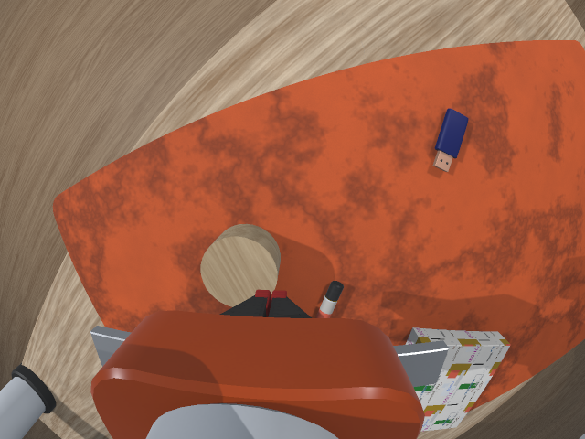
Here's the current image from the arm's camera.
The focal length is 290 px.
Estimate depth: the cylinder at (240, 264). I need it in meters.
The depth is 0.177 m.
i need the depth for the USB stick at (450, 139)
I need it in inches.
7.0 in, roughly.
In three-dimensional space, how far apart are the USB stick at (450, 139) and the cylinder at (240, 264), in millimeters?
Roughly 168 mm in a straight line.
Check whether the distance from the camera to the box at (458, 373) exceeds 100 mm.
yes
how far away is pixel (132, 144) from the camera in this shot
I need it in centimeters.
About 87.7 cm from the camera.
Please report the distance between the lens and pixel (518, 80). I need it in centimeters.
17.1 cm or so.
